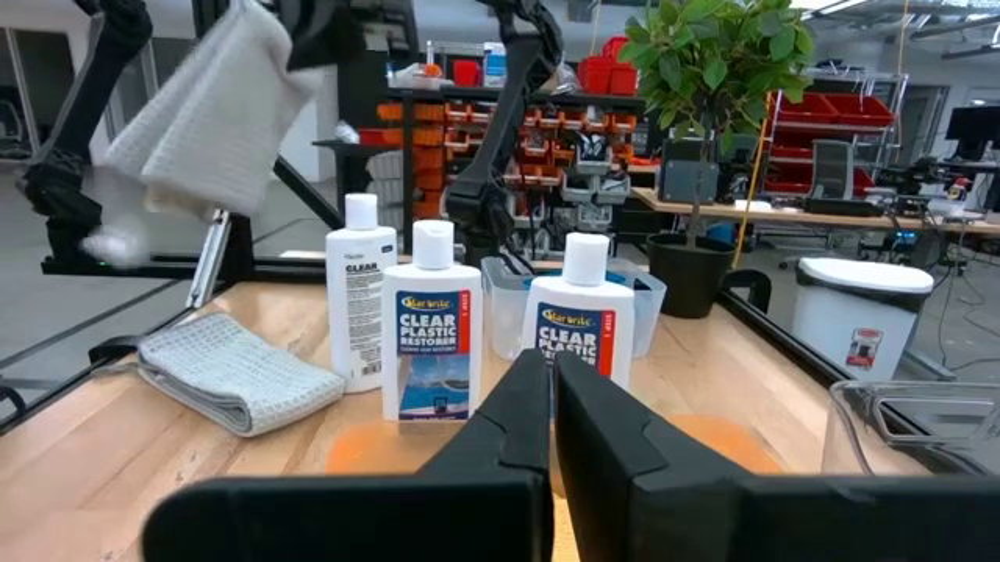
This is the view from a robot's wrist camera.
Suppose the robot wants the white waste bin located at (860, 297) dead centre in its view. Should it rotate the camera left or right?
right
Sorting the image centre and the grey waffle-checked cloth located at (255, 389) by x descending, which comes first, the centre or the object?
the centre
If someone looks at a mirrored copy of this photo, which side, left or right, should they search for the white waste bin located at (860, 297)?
left
